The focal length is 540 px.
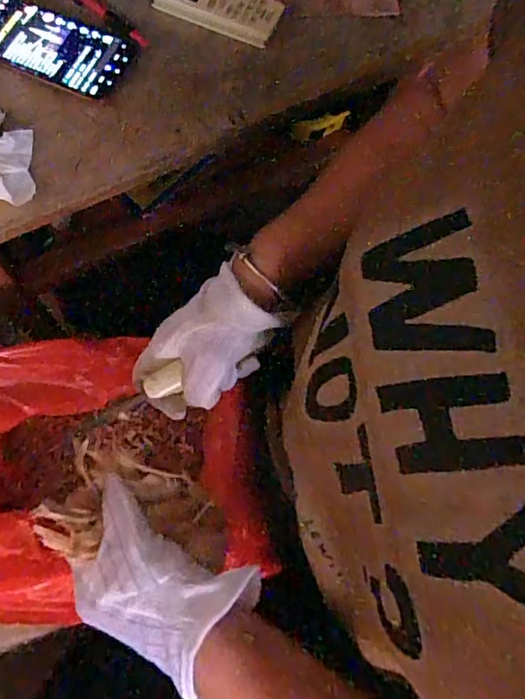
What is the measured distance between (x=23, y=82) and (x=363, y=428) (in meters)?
0.391

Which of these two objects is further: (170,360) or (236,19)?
(236,19)

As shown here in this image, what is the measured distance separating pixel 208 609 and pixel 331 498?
96mm

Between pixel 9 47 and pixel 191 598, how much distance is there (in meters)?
0.452

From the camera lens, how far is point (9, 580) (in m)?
0.456

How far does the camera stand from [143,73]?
16.89 inches

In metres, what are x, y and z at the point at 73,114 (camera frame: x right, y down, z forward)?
(-0.164, -0.204, 0.413)

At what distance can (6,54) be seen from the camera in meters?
0.412

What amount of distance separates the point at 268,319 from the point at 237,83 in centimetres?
23.1

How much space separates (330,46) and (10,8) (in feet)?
1.016

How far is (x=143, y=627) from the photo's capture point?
35.1cm

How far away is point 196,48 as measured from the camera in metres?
0.446

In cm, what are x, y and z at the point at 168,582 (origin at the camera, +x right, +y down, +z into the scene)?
(-5.9, 12.6, 35.2)

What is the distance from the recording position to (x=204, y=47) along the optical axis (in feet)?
1.465

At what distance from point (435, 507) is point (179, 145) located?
0.327 metres

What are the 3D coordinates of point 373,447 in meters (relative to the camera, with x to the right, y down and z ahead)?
(0.048, 0.039, 0.283)

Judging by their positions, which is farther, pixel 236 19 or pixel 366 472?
pixel 236 19

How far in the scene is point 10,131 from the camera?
1.297ft

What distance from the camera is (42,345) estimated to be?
0.504 metres

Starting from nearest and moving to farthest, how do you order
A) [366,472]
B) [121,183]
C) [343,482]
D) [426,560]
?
[426,560], [366,472], [343,482], [121,183]

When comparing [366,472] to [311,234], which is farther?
[311,234]

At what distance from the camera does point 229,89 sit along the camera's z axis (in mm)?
446

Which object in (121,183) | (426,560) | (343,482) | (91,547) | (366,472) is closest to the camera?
(426,560)
